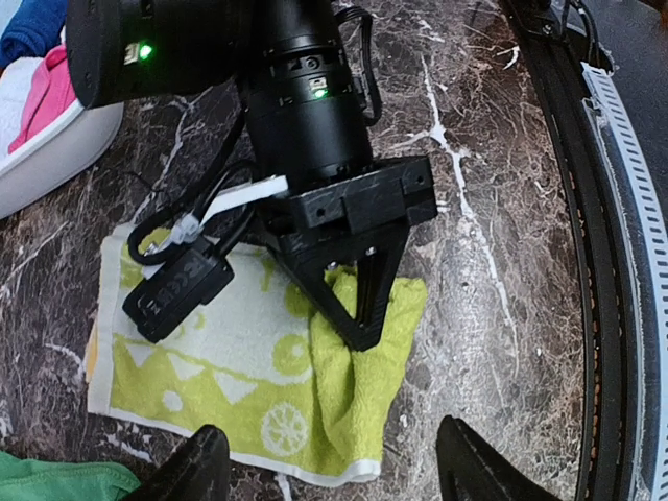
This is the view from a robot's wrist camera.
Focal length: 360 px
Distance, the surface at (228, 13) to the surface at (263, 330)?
roughly 0.170 m
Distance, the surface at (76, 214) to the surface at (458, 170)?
roughly 0.320 m
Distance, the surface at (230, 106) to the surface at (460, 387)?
roughly 0.284 m
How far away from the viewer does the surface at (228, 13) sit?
roughly 0.104 m
